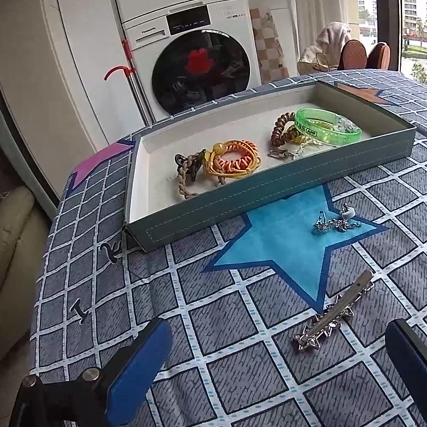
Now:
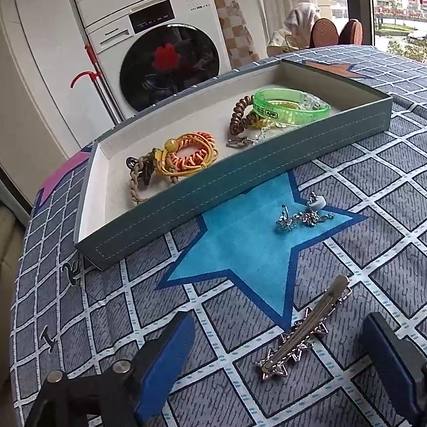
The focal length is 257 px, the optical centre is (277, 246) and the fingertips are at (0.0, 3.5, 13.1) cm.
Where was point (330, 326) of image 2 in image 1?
[355, 311]
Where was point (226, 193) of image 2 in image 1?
[270, 197]
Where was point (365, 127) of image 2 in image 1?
[390, 152]
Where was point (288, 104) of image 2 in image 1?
[323, 124]
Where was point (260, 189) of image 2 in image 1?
[299, 197]
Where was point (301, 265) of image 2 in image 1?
[333, 262]
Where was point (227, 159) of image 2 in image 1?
[271, 169]
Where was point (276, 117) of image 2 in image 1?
[315, 135]
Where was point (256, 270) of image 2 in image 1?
[295, 262]
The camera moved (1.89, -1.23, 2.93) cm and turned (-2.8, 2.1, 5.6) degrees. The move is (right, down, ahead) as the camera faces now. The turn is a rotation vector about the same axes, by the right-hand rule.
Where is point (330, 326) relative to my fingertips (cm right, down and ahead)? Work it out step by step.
Same point in image 1: (355, 311)
Lens distortion: small
Without the rotation = (355, 311) rotated by (2.8, -2.1, -5.6) degrees = (349, 290)
Parallax in y = 290 − 326 = -36 px
Pixels from centre = 290 − 246 = 44 px
Depth = (focal length × move down − pixels from centre × move ahead) / parallax = (257 × (-1.23) − 44 × 2.93) / (-36) = (-316.11 − 128.92) / (-36) = -445.03 / (-36) = 12.4 cm
Right of the camera ≈ 2.7 cm
Down from the camera ≈ 4.1 cm
Offset = (right, down, depth) − fingertips = (2.7, 4.1, 12.4) − (0.0, 3.5, 13.1) = (2.7, 0.6, -0.7) cm
Between the fingers? maybe
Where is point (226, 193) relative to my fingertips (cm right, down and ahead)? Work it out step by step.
Same point in image 1: (270, 197)
Lens distortion: small
Without the rotation = (270, 197) rotated by (2.8, -2.1, -5.6) degrees = (255, 185)
Parallax in x = 255 − 226 = 29 px
Pixels from centre = 255 − 277 = -22 px
Depth = (focal length × move right − pixels from centre × move ahead) / parallax = (257 × 1.89 − (-22) × 2.93) / 29 = (485.73 − (-64.46)) / 29 = 550.19 / 29 = 19.0 cm
Right of the camera ≈ -3.9 cm
Down from the camera ≈ -4.0 cm
Offset = (right, down, depth) − fingertips = (-3.9, -4.0, 19.0) − (0.0, 3.5, 13.1) = (-3.9, -7.5, 5.9) cm
Between the fingers? no
